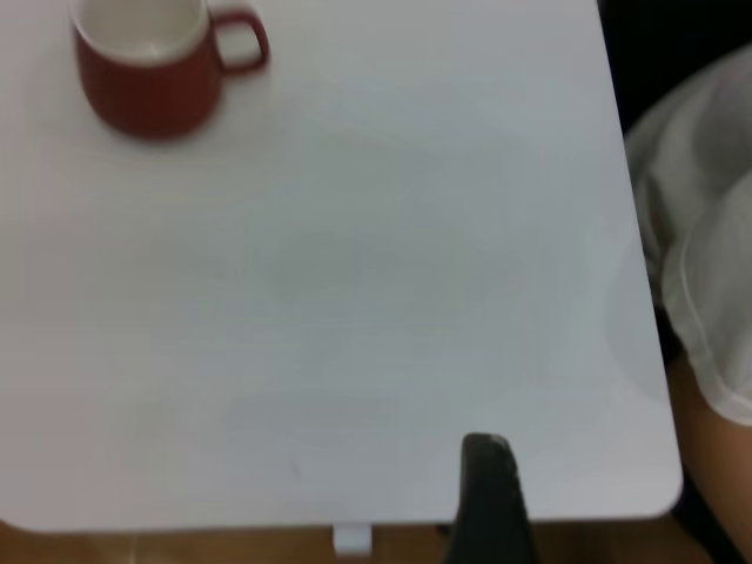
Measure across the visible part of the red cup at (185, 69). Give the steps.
Physical size ≈ 12.6 cm
Edges: (79, 69), (261, 69)
Size in the image = 261 − 79 = 182 px
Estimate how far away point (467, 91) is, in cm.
55.0
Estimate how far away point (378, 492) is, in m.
0.436
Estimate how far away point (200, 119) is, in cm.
49.8
